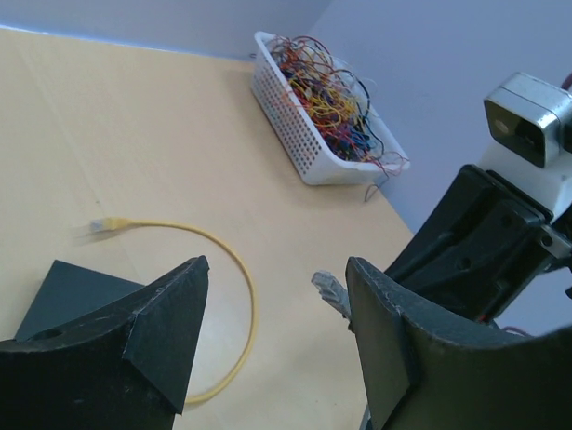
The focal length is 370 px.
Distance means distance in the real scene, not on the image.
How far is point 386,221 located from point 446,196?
0.560 m

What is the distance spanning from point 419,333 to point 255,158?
23.62 inches

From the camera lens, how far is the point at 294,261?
0.557 meters

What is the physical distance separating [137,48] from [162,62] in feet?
0.151

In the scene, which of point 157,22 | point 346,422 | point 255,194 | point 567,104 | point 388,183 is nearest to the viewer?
point 567,104

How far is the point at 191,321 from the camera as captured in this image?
126mm

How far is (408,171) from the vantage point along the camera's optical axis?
813 mm

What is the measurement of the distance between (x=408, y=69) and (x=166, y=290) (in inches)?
31.66

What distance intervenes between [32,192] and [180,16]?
43.9 centimetres

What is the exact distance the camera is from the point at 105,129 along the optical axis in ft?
1.645

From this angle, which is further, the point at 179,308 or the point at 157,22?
the point at 157,22

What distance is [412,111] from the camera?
78.5 cm

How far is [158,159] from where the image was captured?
52.3cm

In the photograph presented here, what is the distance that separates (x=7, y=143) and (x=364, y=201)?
1.984ft

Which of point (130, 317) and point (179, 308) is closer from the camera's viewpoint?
point (130, 317)

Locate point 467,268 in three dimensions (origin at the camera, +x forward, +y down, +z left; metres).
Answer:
(0.215, 0.032, -0.109)

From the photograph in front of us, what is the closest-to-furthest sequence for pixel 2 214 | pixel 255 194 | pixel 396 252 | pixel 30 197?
pixel 2 214, pixel 30 197, pixel 255 194, pixel 396 252

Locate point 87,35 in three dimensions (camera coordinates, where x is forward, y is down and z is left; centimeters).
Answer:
(59.5, -29.0, 32.1)

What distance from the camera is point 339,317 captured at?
0.540m

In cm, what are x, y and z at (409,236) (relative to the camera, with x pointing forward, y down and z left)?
(80.0, 4.8, -27.4)

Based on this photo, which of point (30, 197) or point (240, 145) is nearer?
point (30, 197)

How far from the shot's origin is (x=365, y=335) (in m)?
0.115

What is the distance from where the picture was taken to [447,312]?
88 mm
